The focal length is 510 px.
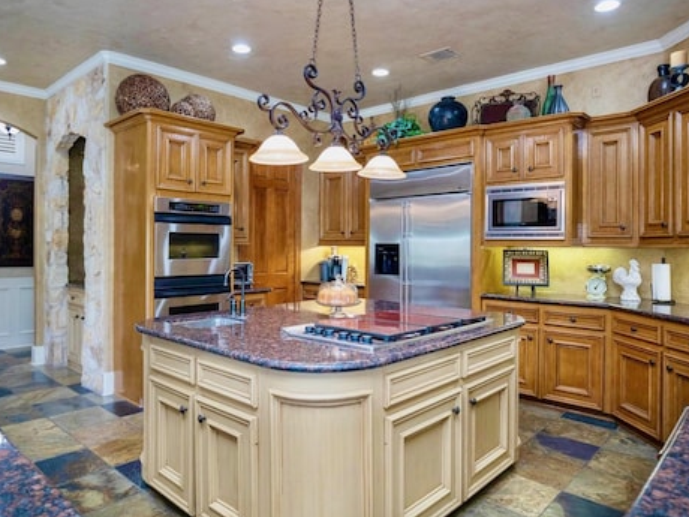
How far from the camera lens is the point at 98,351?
175 inches

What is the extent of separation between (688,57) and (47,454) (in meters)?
5.28

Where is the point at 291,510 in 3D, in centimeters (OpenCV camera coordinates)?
(-21, 97, 199)

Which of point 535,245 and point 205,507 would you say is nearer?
point 205,507

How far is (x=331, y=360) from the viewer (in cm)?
196

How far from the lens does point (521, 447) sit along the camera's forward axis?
3.44 m

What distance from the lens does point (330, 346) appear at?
7.20ft

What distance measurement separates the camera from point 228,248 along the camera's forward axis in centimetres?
456

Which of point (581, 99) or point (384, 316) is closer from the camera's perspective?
point (384, 316)

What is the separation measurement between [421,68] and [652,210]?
7.43 feet

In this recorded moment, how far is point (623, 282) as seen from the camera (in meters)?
4.22

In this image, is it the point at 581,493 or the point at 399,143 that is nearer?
the point at 581,493

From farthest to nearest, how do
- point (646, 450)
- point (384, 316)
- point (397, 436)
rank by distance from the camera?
point (646, 450)
point (384, 316)
point (397, 436)

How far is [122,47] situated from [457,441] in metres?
3.90

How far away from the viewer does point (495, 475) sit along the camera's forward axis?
284 centimetres

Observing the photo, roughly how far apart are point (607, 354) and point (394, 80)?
309cm

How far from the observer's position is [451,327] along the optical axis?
2.60 meters

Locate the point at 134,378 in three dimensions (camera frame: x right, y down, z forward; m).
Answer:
(-1.74, 0.99, 4.15)

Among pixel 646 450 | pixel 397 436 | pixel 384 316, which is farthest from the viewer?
pixel 646 450

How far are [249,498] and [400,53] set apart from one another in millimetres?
3629

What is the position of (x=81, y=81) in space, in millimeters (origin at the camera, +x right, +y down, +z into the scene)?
(-2481, -1668, 4598)

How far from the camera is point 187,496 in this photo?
2.38 metres

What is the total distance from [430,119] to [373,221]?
3.86ft
